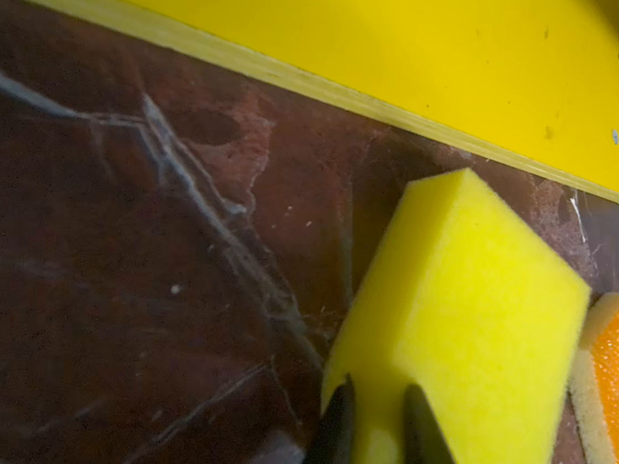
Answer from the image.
Looking through the camera, the surface at (31, 313) is about 3.3 inches away.
The range from the camera to the surface at (284, 64) is 3.9 inches.
Measured in 3D, the distance from the surface at (31, 313) to the surface at (539, 222) is 7.7 inches.
In this photo, of the surface at (495, 350) and the surface at (539, 222), the one closer to the camera is the surface at (495, 350).
In this image, the depth of the surface at (179, 402) is roughly 3.7 inches.
The distance from the camera to the surface at (66, 79) is 3.4 inches.
A string stretched from the surface at (284, 64) to the surface at (157, 216) would measure 1.9 inches.
